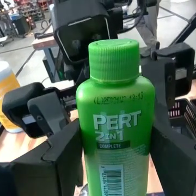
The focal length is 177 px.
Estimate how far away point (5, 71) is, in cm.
50.2
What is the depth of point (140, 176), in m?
0.098
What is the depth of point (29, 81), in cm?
301.0
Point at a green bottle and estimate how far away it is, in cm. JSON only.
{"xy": [114, 115], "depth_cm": 8.1}
